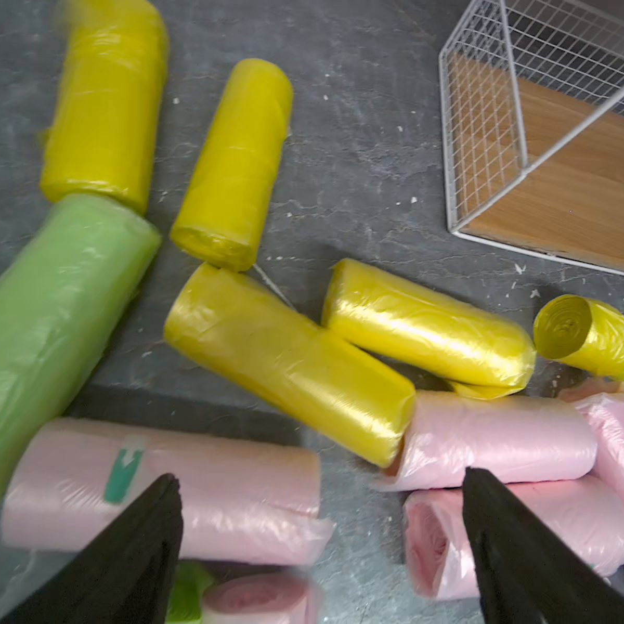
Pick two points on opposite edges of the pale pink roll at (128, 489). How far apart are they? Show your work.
Physical size ≈ 13.2 cm
Opposite edges: (11, 479), (319, 507)
Size in pixels = √((319 - 11)² + (507 - 479)²) = 309 px
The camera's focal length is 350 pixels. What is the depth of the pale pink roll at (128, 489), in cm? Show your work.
Distance from the camera = focal length × physical size / size in pixels = 350 × 13.2 / 309 = 15.0 cm
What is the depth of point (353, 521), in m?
0.21
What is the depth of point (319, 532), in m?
0.16
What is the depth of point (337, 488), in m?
0.22
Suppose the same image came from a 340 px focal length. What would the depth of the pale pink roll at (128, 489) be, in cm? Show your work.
Distance from the camera = focal length × physical size / size in pixels = 340 × 13.2 / 309 = 14.5 cm
